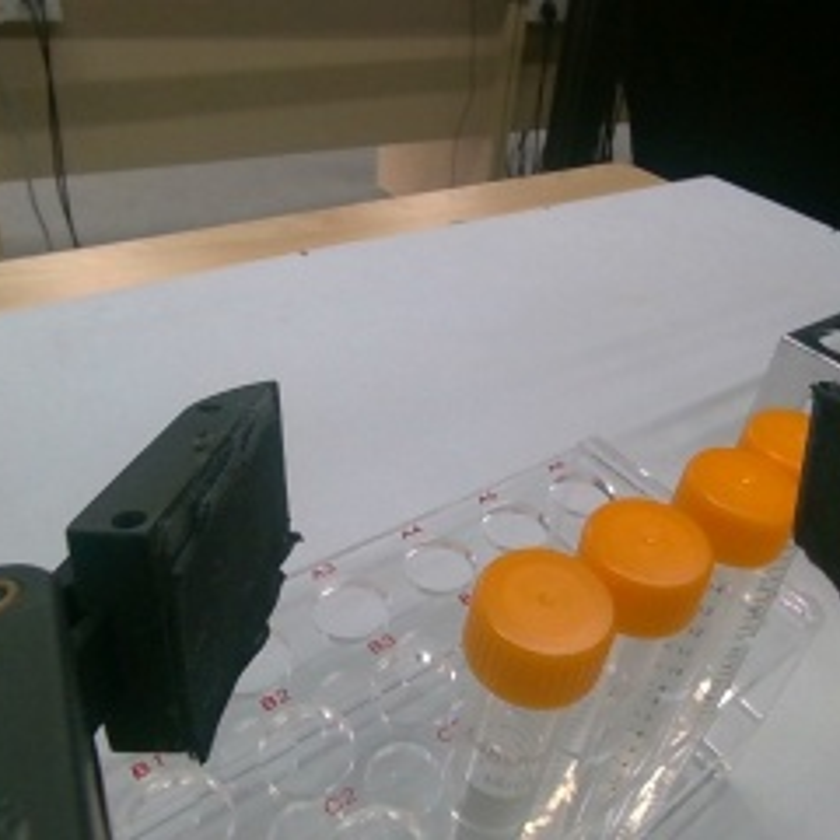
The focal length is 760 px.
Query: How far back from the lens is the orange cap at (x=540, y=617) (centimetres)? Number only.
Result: 10.4
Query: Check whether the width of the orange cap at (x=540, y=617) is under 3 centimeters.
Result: yes
